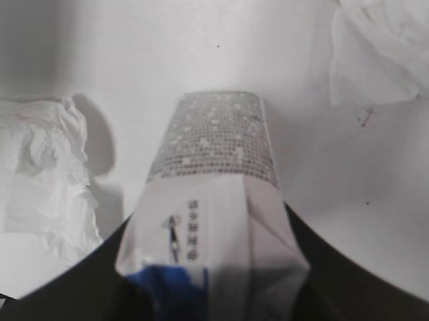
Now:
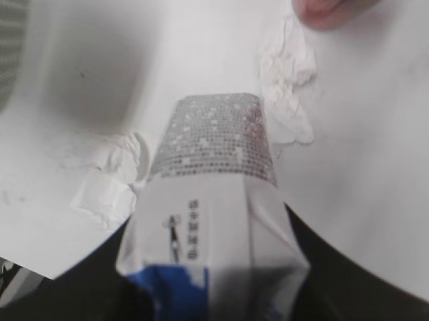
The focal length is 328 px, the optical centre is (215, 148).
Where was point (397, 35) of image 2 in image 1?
out of view
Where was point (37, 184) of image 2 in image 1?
out of view
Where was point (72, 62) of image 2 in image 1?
out of view
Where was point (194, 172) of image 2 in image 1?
moved
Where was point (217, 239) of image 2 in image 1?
moved
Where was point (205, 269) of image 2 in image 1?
moved
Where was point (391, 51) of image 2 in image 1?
out of view
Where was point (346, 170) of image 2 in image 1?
out of view
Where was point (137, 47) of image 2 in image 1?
out of view
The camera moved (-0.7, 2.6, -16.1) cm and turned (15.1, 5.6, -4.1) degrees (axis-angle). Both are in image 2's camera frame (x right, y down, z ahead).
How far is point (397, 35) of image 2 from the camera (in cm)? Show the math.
Match in image 1: out of view, so can't triangulate
Estimated depth ≈ 27.5 cm
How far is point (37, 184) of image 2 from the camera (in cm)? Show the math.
Match in image 1: out of view, so can't triangulate
Estimated depth ≈ 35.0 cm
